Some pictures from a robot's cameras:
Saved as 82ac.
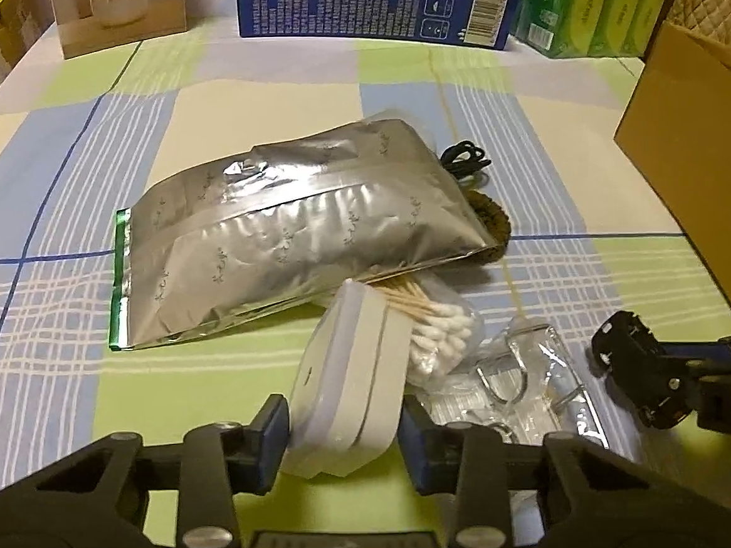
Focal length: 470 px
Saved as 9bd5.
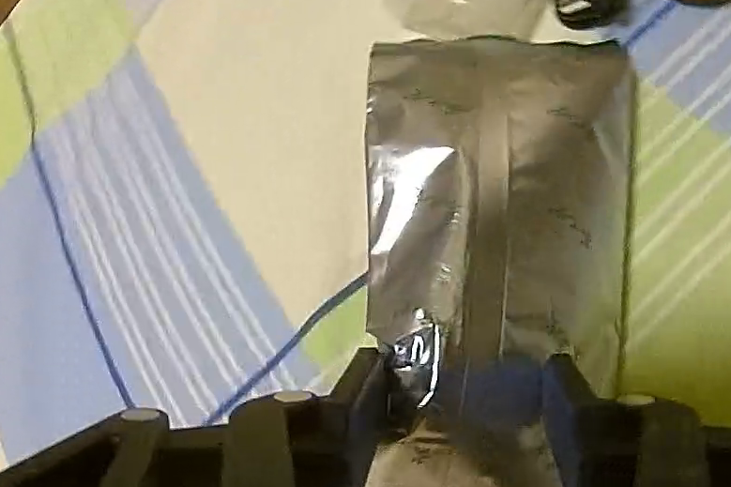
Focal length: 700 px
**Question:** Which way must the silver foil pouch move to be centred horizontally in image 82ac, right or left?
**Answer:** right

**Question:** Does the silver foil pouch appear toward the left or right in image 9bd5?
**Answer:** right

